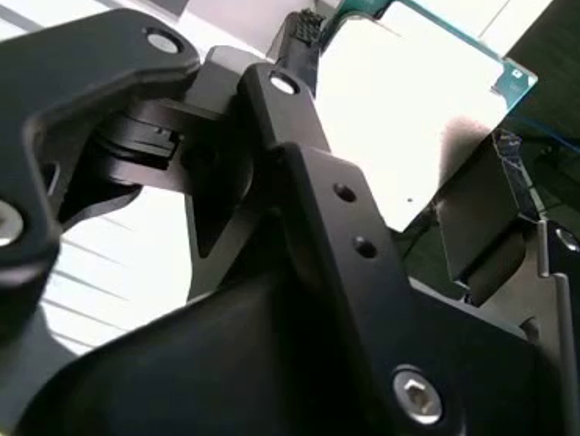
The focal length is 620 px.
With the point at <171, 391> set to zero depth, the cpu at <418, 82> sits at 0.082 m.
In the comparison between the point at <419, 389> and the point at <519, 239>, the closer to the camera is the point at <419, 389>.
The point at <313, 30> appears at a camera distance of 0.144 m.
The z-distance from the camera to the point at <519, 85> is 0.153 m.
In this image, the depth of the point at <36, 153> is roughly 0.080 m.
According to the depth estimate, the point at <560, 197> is 1.357 m from the camera.
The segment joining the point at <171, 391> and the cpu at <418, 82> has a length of 0.105 m.
